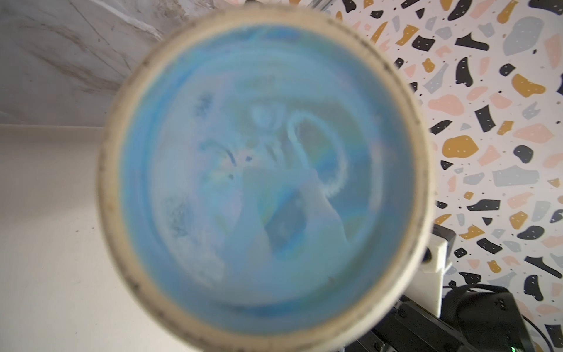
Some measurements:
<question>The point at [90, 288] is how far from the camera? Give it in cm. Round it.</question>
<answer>roughly 18 cm</answer>
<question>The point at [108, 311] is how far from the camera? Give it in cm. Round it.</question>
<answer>roughly 19 cm</answer>
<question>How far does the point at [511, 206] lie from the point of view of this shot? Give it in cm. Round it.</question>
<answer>roughly 47 cm</answer>
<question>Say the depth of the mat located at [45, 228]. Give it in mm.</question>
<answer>roughly 169 mm</answer>
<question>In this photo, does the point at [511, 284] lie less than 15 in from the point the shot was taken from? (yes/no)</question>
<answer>no</answer>
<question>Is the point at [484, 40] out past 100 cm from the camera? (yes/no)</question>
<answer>no</answer>
